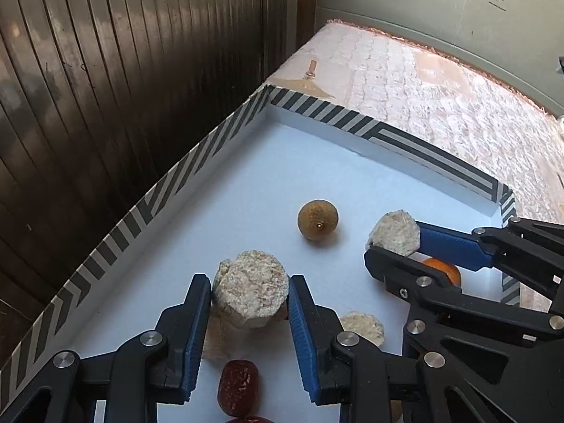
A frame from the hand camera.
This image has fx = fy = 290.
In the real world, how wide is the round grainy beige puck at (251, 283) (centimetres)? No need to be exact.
3 cm
